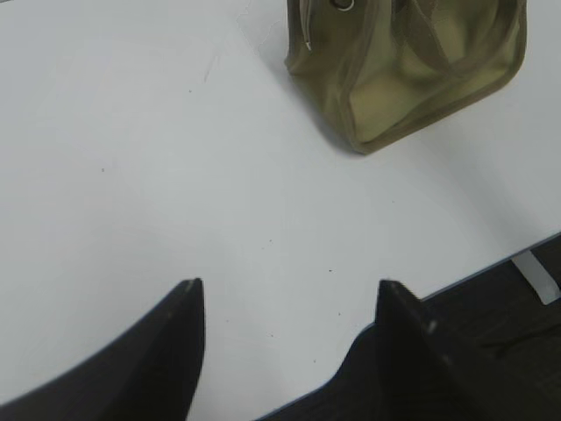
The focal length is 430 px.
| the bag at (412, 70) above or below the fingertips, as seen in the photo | Above. |
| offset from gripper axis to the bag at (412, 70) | 115 mm to the right and 38 mm up. |
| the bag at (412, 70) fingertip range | 330 mm. |
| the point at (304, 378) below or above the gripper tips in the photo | Below. |
